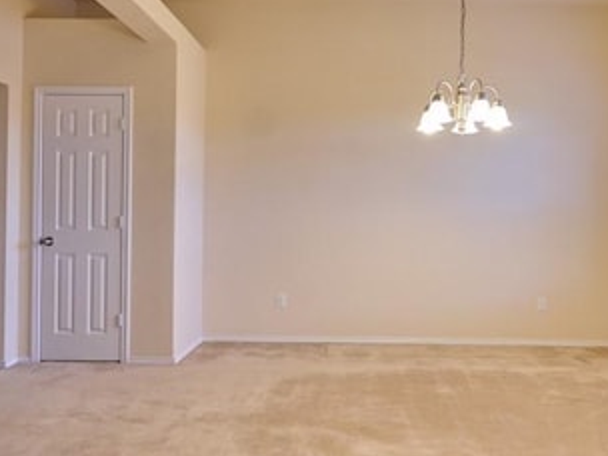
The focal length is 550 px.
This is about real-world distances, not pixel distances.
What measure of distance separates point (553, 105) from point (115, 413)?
14.4 feet

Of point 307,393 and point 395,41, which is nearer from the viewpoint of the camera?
point 307,393

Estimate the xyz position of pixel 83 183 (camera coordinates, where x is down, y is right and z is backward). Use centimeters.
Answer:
(-37, -174, -460)

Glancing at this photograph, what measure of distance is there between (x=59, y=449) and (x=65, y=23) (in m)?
3.25

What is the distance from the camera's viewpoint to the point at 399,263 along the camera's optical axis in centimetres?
509

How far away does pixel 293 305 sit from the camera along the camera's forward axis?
17.0 ft

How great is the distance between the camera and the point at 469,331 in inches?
198

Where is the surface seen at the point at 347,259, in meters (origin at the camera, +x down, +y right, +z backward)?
(0.29, 0.43, -5.13)

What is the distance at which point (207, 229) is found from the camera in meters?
5.27

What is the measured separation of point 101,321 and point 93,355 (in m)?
0.27

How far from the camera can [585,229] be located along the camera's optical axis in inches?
193

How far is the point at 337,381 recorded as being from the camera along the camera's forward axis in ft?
13.1

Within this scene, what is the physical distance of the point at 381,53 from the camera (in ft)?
16.5

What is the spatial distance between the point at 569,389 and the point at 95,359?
11.9ft

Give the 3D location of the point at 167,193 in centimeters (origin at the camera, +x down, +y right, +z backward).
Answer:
(-29, -107, -453)

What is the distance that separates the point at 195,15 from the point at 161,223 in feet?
6.79

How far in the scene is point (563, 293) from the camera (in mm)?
4935

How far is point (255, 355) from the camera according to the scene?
15.6ft

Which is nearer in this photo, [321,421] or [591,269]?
[321,421]

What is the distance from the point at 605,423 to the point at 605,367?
130cm
